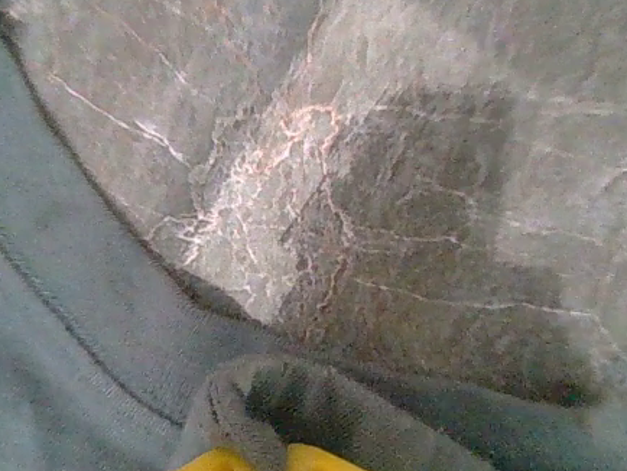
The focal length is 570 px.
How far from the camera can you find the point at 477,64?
9.9cm

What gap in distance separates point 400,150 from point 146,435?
0.077 metres

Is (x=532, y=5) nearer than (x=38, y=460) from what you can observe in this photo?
Yes

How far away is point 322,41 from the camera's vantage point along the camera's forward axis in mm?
103

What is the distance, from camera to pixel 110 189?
0.114 meters

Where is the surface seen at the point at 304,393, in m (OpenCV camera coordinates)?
(-0.002, 0.029, 0.102)

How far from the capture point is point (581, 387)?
0.103m

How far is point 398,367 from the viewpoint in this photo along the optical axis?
0.356 feet

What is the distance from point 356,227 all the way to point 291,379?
0.030 metres

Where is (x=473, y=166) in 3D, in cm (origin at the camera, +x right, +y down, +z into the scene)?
(2.8, -1.2, 10.1)

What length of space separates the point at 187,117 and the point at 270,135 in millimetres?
17

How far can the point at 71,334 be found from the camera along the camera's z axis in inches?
4.55

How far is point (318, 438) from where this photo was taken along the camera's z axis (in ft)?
0.335

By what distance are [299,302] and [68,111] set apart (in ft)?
0.200

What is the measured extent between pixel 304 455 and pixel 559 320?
5.2 centimetres

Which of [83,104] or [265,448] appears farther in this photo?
[83,104]

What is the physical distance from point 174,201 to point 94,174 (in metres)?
0.018

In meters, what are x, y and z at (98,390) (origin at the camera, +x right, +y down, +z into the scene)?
(-0.046, 0.033, 0.116)

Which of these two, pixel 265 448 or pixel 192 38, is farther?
pixel 192 38

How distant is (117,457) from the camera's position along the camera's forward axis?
0.383 feet

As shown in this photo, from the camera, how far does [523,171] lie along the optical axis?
0.327 ft
